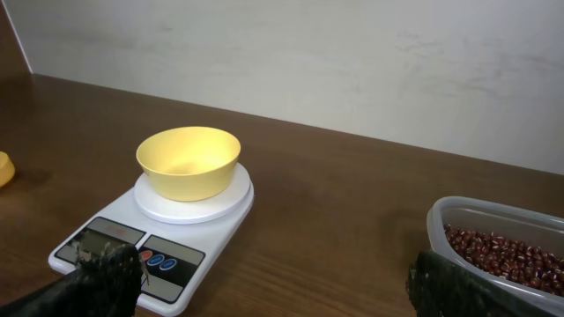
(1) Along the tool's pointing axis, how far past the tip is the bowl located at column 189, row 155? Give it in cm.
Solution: 28.7 cm.
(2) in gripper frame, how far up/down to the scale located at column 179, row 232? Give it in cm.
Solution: Down: 12.9 cm.
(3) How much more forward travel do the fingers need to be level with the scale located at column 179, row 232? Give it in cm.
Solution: 17.3 cm.
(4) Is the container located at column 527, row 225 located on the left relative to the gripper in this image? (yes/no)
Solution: No.
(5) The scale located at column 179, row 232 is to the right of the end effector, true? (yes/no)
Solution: No.
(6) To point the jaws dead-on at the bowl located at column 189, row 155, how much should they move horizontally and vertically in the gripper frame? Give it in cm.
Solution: Left: 12.7 cm; down: 8.9 cm.
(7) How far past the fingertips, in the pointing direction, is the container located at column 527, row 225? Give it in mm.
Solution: 163 mm.
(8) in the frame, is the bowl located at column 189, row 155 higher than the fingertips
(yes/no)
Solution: Yes.
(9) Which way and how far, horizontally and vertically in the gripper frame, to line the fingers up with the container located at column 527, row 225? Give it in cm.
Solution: Right: 25.0 cm; down: 11.1 cm.
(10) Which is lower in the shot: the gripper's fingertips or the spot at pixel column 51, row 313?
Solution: The spot at pixel column 51, row 313.
